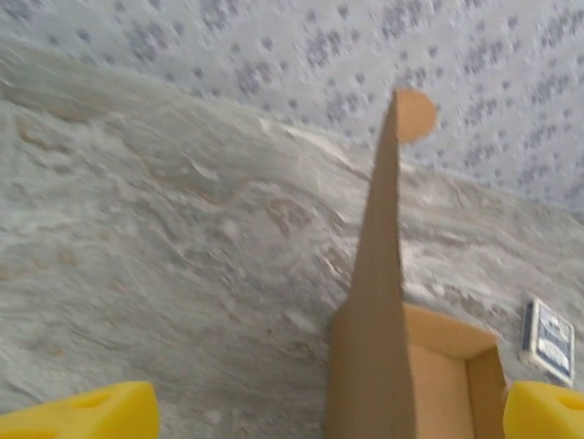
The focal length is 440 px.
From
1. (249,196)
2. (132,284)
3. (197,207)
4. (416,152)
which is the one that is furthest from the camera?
(416,152)

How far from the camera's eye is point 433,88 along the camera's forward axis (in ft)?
1.77

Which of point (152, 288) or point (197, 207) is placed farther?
point (197, 207)

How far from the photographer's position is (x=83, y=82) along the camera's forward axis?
459 mm

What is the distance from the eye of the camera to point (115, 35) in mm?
474

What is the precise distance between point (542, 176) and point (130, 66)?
0.61 m

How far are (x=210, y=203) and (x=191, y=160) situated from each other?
0.05 m

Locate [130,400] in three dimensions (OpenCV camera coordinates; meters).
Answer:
(-0.030, 0.034, 0.083)

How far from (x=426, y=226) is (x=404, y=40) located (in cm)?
22.2

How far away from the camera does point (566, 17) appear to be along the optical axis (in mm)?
467

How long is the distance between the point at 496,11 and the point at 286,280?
35.8cm

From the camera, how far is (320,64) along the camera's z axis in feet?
1.67

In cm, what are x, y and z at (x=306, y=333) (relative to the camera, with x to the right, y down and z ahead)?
(1.3, 10.4, 40.0)

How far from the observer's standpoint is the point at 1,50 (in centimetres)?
44.0

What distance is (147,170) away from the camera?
1.413 ft

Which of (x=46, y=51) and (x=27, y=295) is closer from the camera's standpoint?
(x=27, y=295)

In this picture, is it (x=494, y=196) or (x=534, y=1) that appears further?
(x=494, y=196)

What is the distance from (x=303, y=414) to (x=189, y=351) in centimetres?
10.6

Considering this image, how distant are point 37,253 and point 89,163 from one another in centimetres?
9.9

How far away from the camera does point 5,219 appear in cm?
35.3

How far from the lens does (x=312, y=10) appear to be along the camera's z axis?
17.96 inches

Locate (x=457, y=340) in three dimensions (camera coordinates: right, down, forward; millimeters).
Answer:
(165, 121, 426)

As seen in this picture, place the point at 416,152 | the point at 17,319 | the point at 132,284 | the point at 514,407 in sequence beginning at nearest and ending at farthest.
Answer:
the point at 514,407 → the point at 17,319 → the point at 132,284 → the point at 416,152
